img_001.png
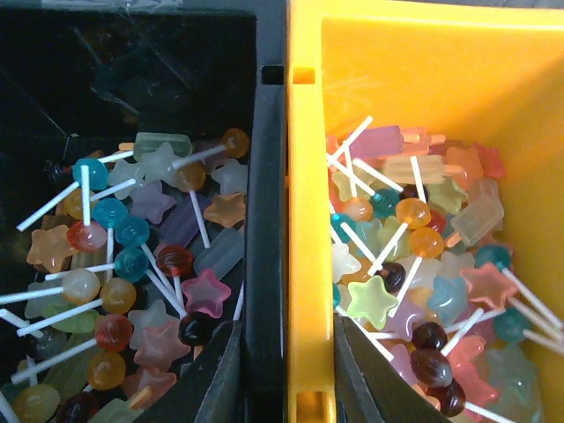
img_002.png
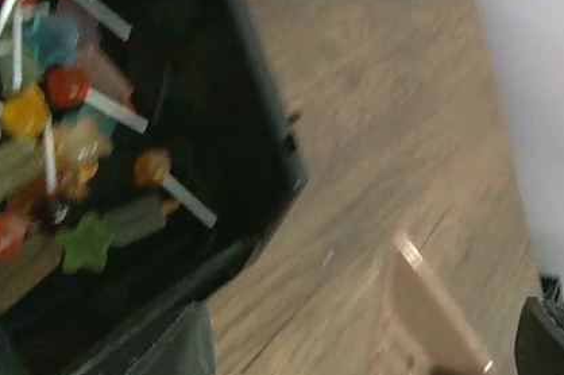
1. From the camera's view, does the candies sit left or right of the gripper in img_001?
right
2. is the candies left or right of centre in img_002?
left
